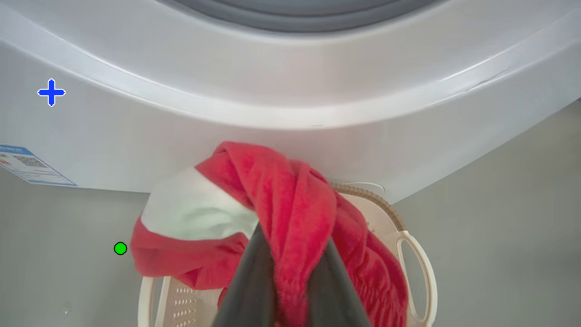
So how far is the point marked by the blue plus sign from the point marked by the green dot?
The actual distance between the point marked by the blue plus sign and the point marked by the green dot is close to 24.8 cm.
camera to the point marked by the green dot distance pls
The distance from the camera to the point marked by the green dot is 31.6 cm.
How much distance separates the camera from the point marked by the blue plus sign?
Judging by eye, the point marked by the blue plus sign is 16.2 cm from the camera.
